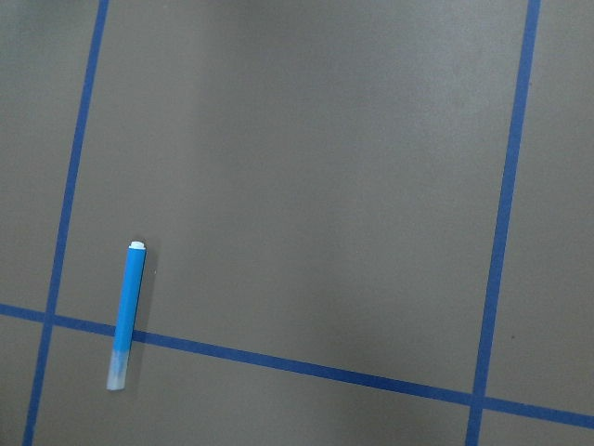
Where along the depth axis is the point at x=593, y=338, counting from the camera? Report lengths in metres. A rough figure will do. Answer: 0.35
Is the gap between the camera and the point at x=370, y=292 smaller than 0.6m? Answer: Yes
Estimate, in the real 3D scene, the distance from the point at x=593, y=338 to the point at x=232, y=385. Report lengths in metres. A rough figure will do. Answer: 0.31
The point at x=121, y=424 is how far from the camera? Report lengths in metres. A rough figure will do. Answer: 0.39
